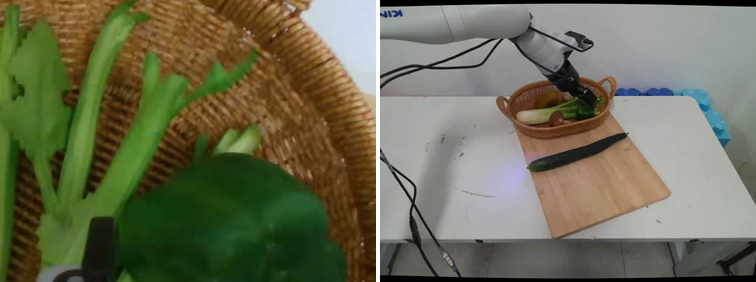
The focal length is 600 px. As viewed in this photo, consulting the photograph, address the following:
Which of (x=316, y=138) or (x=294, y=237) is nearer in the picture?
(x=294, y=237)

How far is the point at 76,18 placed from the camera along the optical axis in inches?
10.86

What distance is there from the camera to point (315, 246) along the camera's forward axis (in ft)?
0.727

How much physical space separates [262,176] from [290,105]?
0.051 m

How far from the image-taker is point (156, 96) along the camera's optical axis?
25.3 centimetres

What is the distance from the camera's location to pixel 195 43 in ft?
0.908

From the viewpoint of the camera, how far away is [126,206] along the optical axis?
258 mm

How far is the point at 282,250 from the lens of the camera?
218mm

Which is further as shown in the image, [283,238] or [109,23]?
[109,23]

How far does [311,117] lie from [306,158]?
0.73 inches

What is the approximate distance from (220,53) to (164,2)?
34mm

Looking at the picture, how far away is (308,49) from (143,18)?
75 millimetres

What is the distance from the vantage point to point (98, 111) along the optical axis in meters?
0.276

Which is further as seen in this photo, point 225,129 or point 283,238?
point 225,129

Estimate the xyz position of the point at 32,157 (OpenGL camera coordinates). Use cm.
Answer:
(-6.7, -0.7, -25.7)

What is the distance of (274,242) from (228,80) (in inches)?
3.10

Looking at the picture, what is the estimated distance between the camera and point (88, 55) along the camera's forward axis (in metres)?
0.282

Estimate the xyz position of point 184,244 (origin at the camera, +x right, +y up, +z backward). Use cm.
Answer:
(-0.1, -3.8, -22.2)

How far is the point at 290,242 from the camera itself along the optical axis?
218mm

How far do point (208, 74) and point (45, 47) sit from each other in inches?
2.92

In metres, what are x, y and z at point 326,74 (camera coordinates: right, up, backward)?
(0.056, 0.027, -0.252)
